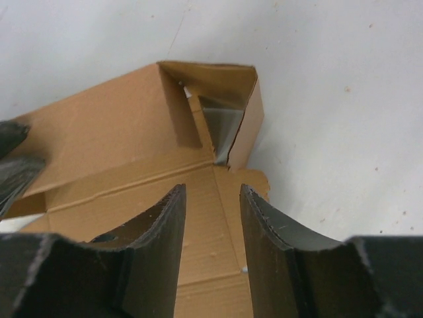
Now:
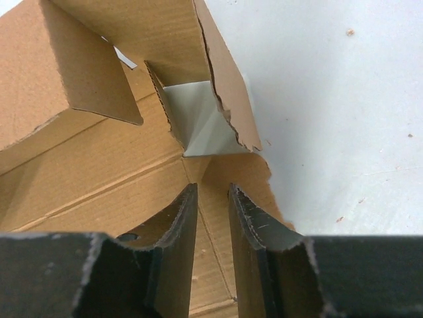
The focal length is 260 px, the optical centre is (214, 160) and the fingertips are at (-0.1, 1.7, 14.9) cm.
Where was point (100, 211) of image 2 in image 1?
[142, 198]
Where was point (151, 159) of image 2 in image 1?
[187, 163]
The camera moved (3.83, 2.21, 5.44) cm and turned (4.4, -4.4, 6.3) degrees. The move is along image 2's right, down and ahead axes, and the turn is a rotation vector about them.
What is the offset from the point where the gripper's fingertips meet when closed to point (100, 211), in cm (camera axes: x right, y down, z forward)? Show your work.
In image 1: (142, 198)
Lens distortion: small
With the camera's turn undone = (142, 198) rotated by (-4.4, 4.4, -6.3) degrees = (168, 224)
Disparity in x = 168 - 100 = 68 px
Pixels from centre = 168 - 214 = -46 px
Depth = (focal length · move right - pixels from centre · move ahead) / disparity = (260 · 3.83 - (-46) · 5.44) / 68 = (995.8 - (-250.24)) / 68 = 1246.04 / 68 = 18.3 cm
Right of the camera = (x - centre x) · depth / focal length = (100 - 214) · 18.3 / 260 = -8.0 cm
Down from the camera = (y - centre y) · depth / focal length = (211 - 160) · 18.3 / 260 = 3.6 cm
Offset = (right, down, depth) - fingertips = (-8.0, 3.6, 18.3) - (-0.1, 1.7, 14.9) = (-7.9, 1.9, 3.4) cm
Would closing now pinch that exact spot? no
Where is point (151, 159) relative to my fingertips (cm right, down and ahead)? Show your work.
In image 1: (187, 163)
Lens distortion: small
With the camera's turn undone = (187, 163) rotated by (-4.4, 4.4, -6.3) degrees = (209, 185)
Disparity in x = 209 - 151 = 58 px
Pixels from centre = 209 - 214 = -5 px
Depth = (focal length · move right - pixels from centre · move ahead) / disparity = (260 · 3.83 - (-5) · 5.44) / 58 = (995.8 - (-27.2)) / 58 = 1023 / 58 = 17.6 cm
Right of the camera = (x - centre x) · depth / focal length = (151 - 214) · 17.6 / 260 = -4.3 cm
Down from the camera = (y - centre y) · depth / focal length = (159 - 160) · 17.6 / 260 = -0.1 cm
Offset = (right, down, depth) - fingertips = (-4.3, -0.1, 17.6) - (-0.1, 1.7, 14.9) = (-4.2, -1.8, 2.7) cm
Would closing now pinch that exact spot? no
